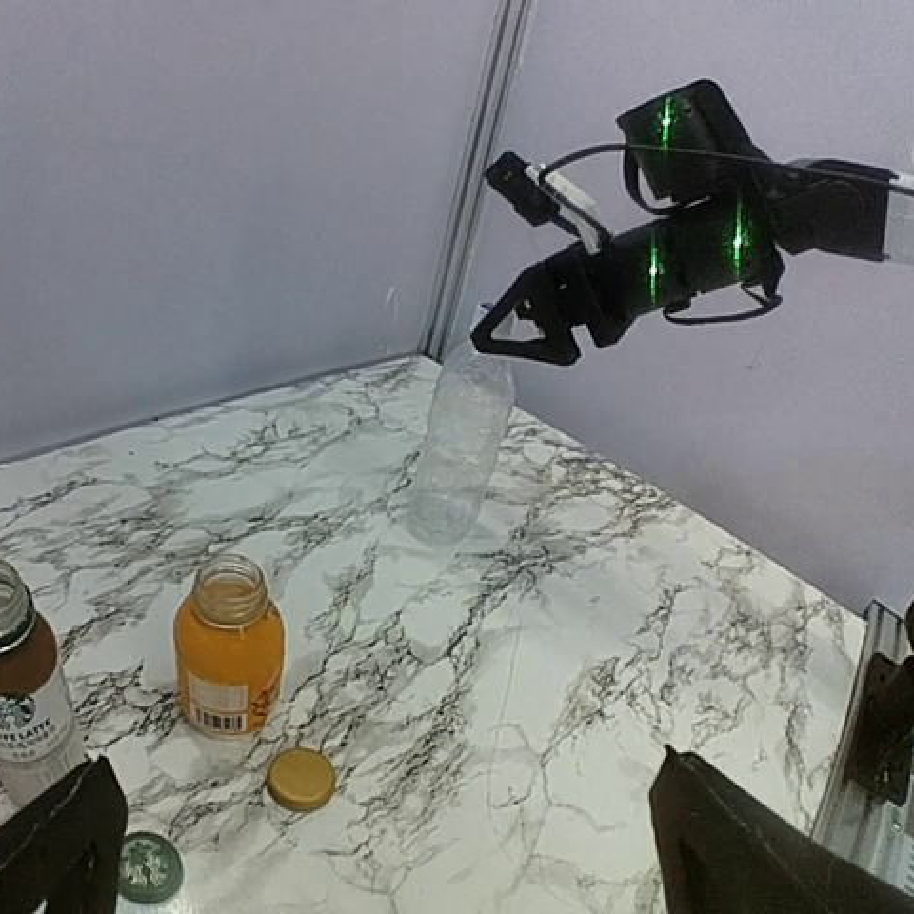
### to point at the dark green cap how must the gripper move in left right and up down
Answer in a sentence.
To line the gripper up with the dark green cap, it should move 4.9 in left and 8.6 in down.

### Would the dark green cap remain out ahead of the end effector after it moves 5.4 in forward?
No.

